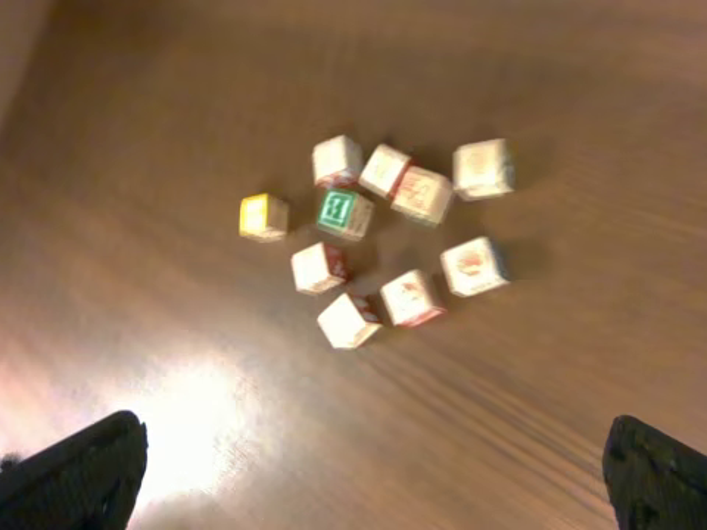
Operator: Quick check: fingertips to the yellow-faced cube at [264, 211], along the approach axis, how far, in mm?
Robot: About 326mm.
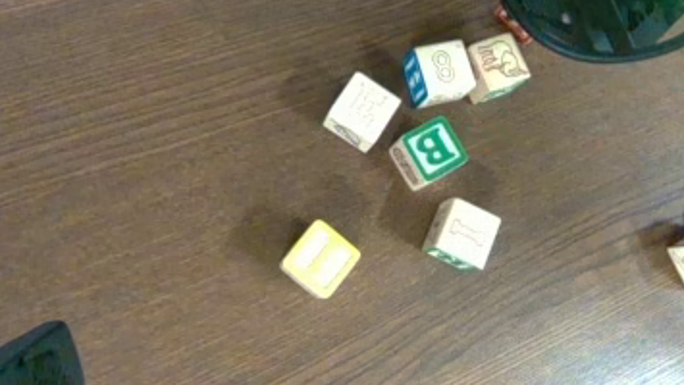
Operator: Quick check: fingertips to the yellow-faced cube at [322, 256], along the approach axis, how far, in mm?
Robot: About 190mm.
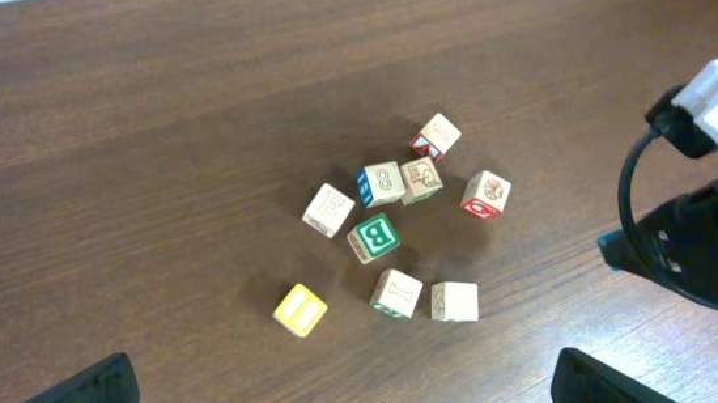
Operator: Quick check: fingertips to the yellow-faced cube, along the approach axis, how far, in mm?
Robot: About 190mm.
